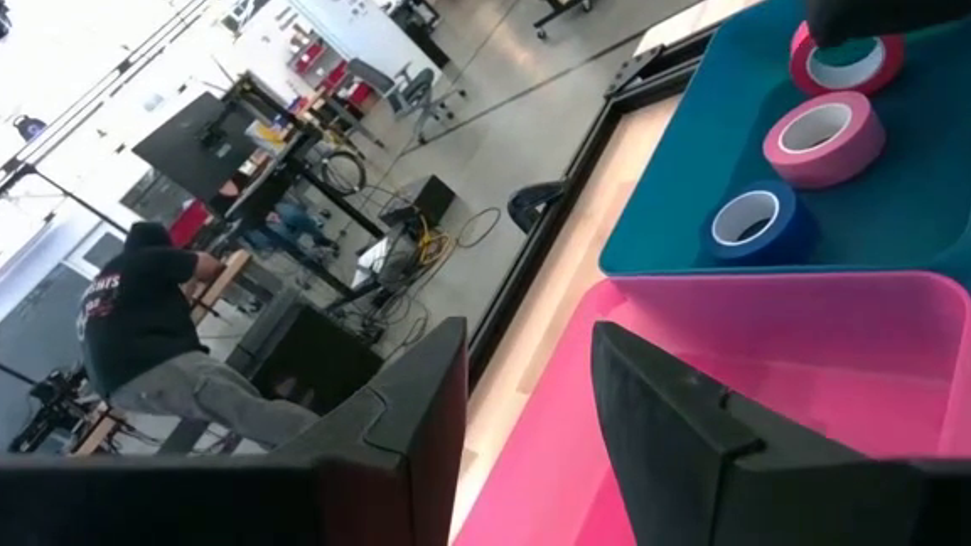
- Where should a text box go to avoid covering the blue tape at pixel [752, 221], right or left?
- left
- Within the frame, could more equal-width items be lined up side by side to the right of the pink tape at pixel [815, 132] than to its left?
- no
